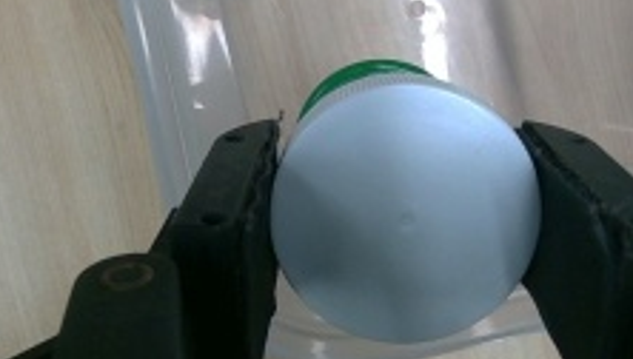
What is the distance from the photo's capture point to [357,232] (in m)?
0.089

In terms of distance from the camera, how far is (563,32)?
220mm

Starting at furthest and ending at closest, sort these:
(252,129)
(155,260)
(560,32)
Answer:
(560,32), (252,129), (155,260)

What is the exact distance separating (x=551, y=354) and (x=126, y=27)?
199mm

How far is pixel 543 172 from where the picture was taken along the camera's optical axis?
89mm

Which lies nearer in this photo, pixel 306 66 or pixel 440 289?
pixel 440 289

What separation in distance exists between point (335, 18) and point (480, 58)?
5.5 cm

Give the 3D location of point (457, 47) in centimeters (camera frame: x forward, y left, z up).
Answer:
(22.1, -5.2, 4.8)

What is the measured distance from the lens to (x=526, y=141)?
9.6 cm

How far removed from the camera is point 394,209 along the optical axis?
0.088 m

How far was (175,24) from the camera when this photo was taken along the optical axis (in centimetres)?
22.0

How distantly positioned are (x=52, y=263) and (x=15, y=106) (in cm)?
5.8

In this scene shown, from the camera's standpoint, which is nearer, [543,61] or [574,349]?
[574,349]

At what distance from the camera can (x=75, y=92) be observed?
22.4cm

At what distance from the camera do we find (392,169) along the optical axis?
0.087 m

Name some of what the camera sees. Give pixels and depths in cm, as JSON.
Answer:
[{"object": "small white bottle", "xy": [403, 217], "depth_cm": 8.8}]

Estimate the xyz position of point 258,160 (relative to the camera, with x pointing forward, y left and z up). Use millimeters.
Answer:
(91, 8, 3)

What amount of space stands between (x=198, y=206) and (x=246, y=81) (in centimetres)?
15.0
